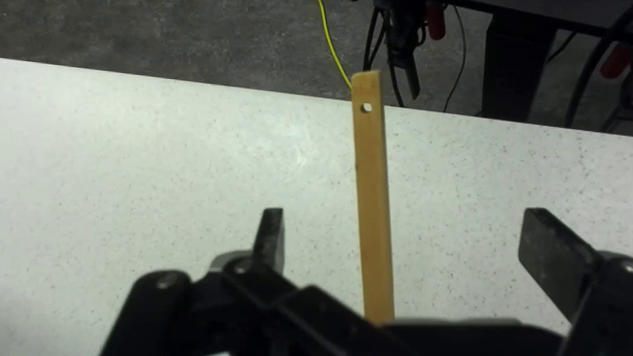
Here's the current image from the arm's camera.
The estimated depth of point [215, 44] from the camera is 1643mm.
The estimated depth of point [133, 183] from the camera is 426mm.
The estimated depth of point [167, 257] from the camera is 393mm.
